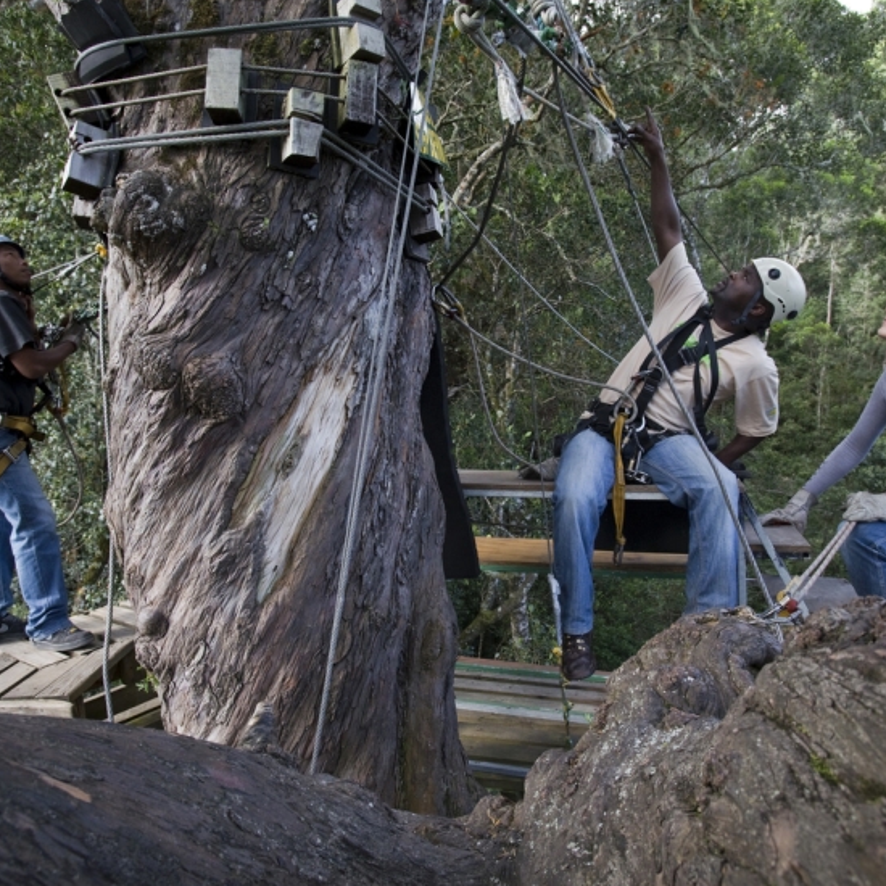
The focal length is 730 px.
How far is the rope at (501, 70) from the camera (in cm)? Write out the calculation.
Edges: (458, 4), (521, 121)
Physical span ≈ 39.2 cm
Span in pixels = √((521 - 458)² + (121 - 4)²) = 133 px
Depth = focal length · physical span / span in pixels = 730 · 39.2 / 133 = 215.2 cm
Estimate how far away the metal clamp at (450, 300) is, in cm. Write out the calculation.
Edges: (434, 287), (462, 319)
Physical span ≈ 16.2 cm
Span in pixels = √((462 - 434)² + (319 - 287)²) = 43 px
Depth = focal length · physical span / span in pixels = 730 · 16.2 / 43 = 275.0 cm
